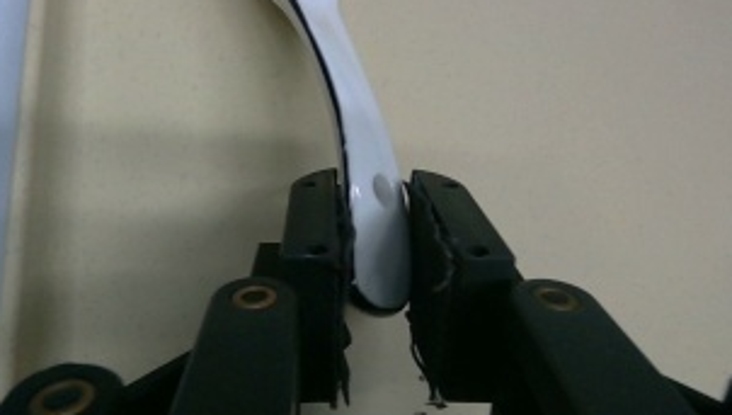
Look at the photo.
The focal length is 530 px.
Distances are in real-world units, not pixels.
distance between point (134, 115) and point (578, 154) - 12.6 cm
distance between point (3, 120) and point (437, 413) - 11.0 cm
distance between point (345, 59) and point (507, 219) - 6.4 cm
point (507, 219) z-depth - 14.3 cm
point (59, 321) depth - 9.1 cm
